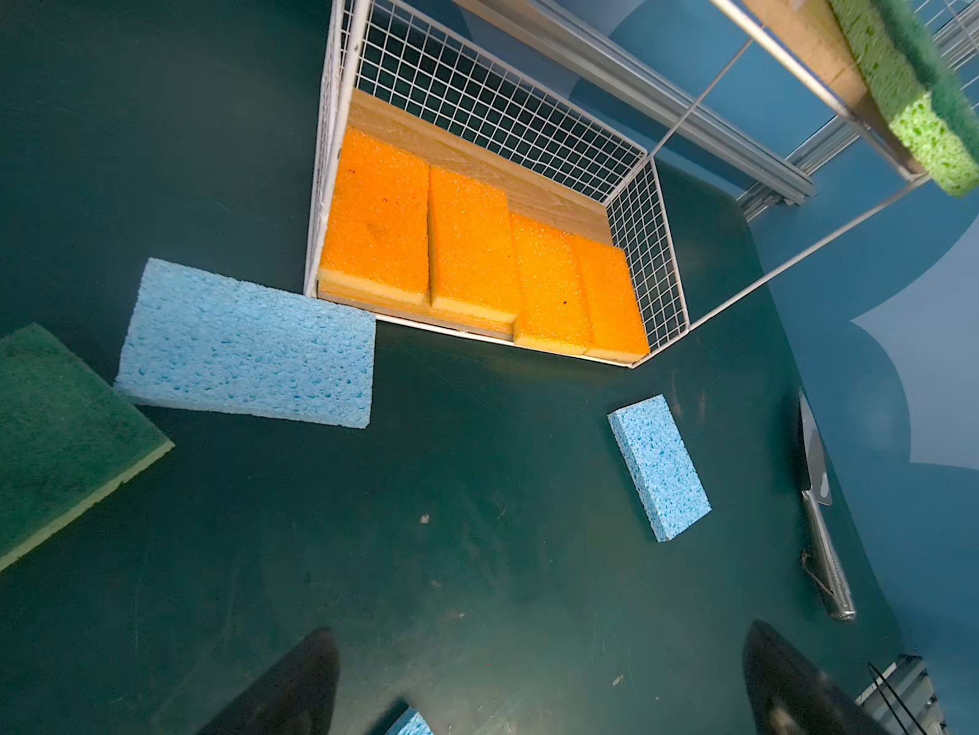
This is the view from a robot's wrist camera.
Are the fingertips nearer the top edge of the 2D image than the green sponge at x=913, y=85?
no

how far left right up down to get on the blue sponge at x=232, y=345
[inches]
left 6.8 inches, up 0.2 inches

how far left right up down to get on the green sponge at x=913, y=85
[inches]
right 6.1 inches, up 4.6 inches

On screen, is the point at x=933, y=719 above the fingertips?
no

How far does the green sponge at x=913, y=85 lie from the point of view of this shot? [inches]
6.8 inches

